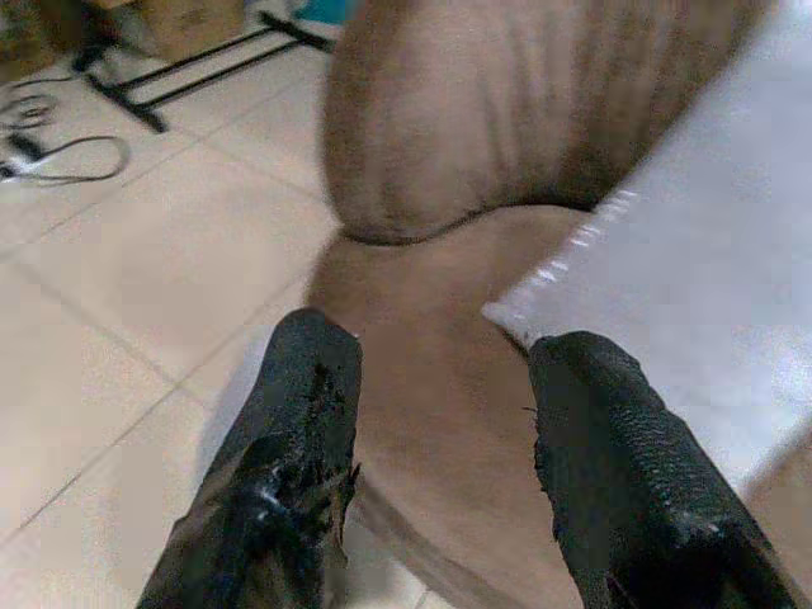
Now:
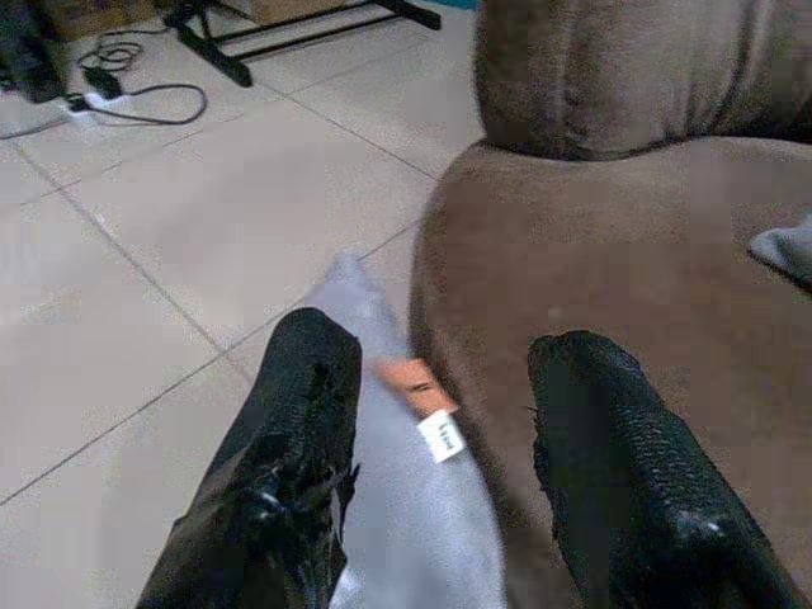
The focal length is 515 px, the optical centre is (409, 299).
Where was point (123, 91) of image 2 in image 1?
[45, 151]
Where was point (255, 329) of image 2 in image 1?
[199, 362]
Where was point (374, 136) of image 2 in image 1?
[282, 172]
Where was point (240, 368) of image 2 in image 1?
[191, 397]
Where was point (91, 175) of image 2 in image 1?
[32, 239]
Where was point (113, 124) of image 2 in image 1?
[42, 186]
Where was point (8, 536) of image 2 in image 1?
[28, 553]
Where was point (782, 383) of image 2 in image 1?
[487, 399]
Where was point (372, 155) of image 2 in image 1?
[281, 192]
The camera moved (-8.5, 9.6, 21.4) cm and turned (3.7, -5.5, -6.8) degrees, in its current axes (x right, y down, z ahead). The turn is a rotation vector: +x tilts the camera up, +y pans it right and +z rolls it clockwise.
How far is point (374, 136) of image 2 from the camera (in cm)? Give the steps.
Match in image 1: (282, 172)
Lens distortion: small
Corrected for the turn = (282, 172) rotated by (-3.7, 5.5, 6.8) degrees = (348, 198)
Shift in y = 198 − 136 = 62 px
Pixels from centre = 198 − 299 = -101 px
Depth = (focal length × move down − pixels from centre × move ahead) / shift = (515 × 9.6 − (-101) × 21.4) / 62 = (4944 − (-2161.4)) / 62 = 7105.4 / 62 = 114.6 cm
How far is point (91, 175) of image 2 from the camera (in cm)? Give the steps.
Match in image 1: (32, 239)
Lens distortion: small
Corrected for the turn = (32, 239) rotated by (-3.7, 5.5, 6.8) degrees = (113, 237)
Shift in y = 237 − 175 = 62 px
Pixels from centre = 237 − 299 = -62 px
Depth = (focal length × move down − pixels from centre × move ahead) / shift = (515 × 9.6 − (-62) × 21.4) / 62 = (4944 − (-1326.8)) / 62 = 6270.8 / 62 = 101.1 cm
